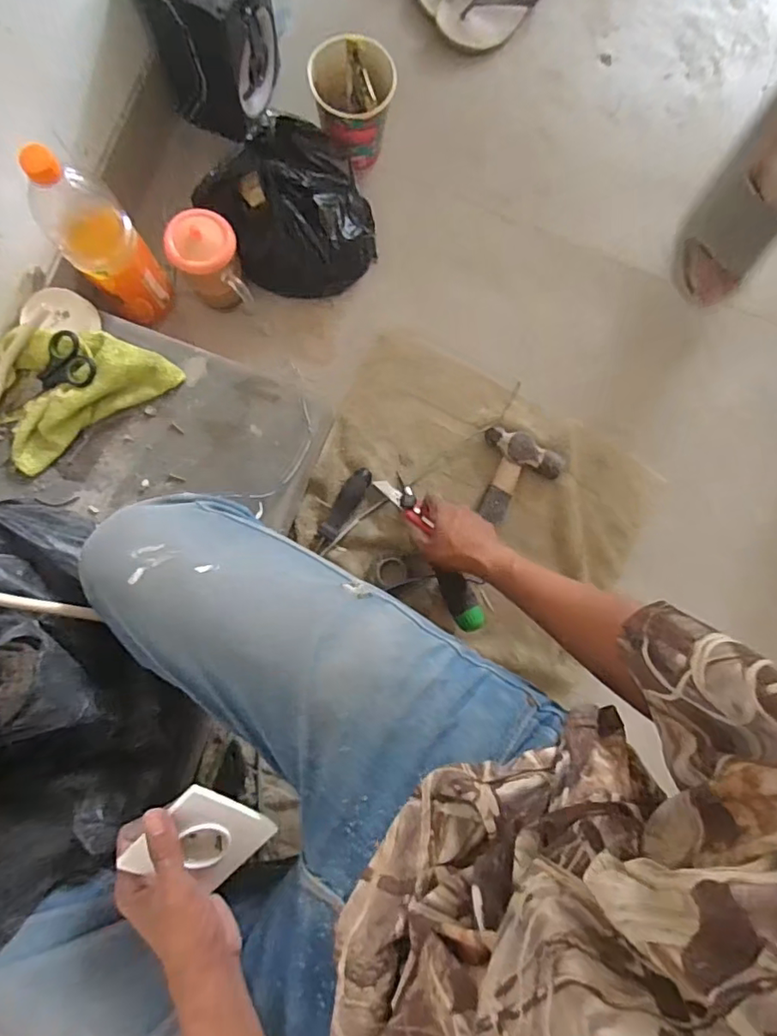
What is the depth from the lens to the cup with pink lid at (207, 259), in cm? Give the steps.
Edge pixels: (190, 208), (216, 310)
Actual size across the line of sight ≈ 12.9 cm
Size in the image = sqrt((216 - 190)^2 + (310 - 208)^2) = 105 px
Focal length ≈ 550 px
Distance = focal length * actual size / size in the image = 550 * 12.9 / 105 = 67.6 cm
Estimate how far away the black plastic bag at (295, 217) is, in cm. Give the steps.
Edge pixels: (232, 152), (355, 284)
Actual size across the line of sight ≈ 22.6 cm
Size in the image = sqrt((355 - 232)^2 + (284 - 152)^2) = 180 px
Distance = focal length * actual size / size in the image = 550 * 22.6 / 180 = 69.1 cm
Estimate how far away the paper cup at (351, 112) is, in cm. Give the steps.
Edge pixels: (331, 37), (369, 170)
Actual size across the line of sight ≈ 18.0 cm
Size in the image = sqrt((369 - 331)^2 + (170 - 37)^2) = 138 px
Distance = focal length * actual size / size in the image = 550 * 18.0 / 138 = 71.7 cm
